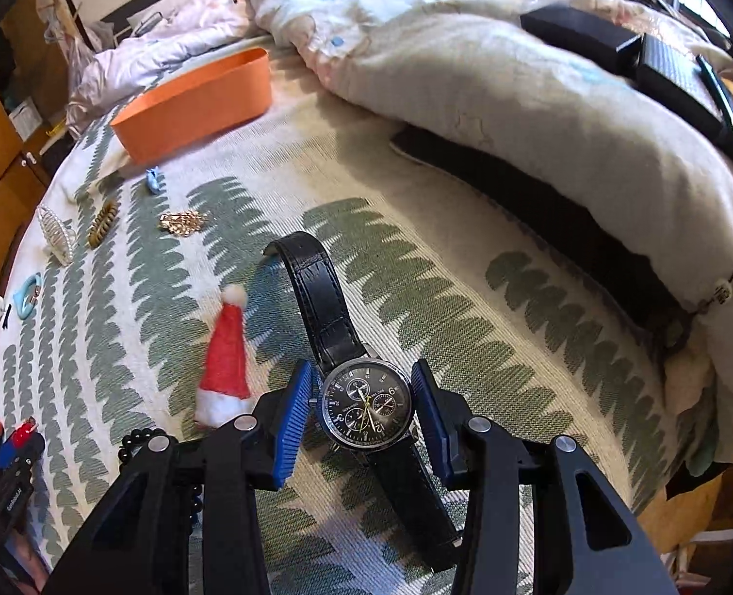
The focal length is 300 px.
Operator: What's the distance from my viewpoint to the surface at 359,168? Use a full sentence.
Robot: From the viewpoint of this photo, the surface at 359,168 is 22.8 cm away.
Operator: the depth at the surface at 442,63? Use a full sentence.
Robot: Relative to the camera, the surface at 442,63 sits at a depth of 15.2 cm.
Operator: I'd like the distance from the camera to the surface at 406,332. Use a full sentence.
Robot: The distance from the camera to the surface at 406,332 is 14.9 cm.
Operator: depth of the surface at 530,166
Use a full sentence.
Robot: From the lens, the surface at 530,166 is about 14.9 cm away.
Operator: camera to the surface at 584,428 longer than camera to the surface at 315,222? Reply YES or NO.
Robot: NO
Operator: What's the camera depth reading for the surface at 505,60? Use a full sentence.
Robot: Measured from the camera, the surface at 505,60 is 12.5 cm away.
